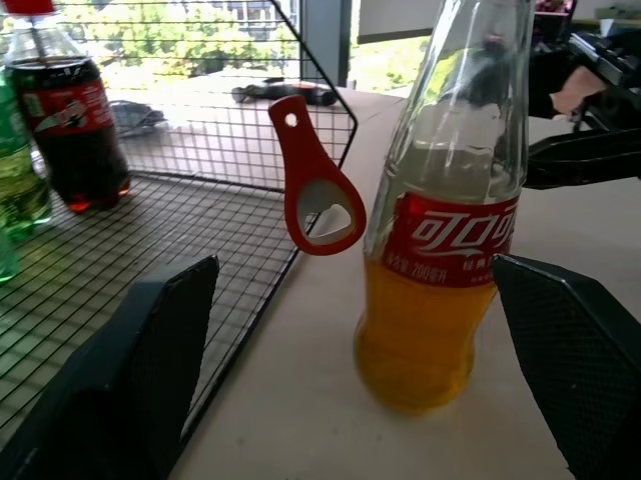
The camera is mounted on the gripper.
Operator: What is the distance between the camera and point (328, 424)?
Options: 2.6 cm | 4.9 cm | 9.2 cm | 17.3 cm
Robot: 17.3 cm
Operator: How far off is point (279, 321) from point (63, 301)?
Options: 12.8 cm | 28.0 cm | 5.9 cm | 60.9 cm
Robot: 12.8 cm
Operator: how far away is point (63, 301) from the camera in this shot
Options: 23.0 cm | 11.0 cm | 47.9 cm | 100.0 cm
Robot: 23.0 cm
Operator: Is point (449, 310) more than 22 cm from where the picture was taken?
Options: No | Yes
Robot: No
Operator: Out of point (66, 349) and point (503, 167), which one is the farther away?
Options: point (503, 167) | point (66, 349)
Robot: point (66, 349)
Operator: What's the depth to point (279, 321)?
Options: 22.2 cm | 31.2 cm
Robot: 22.2 cm
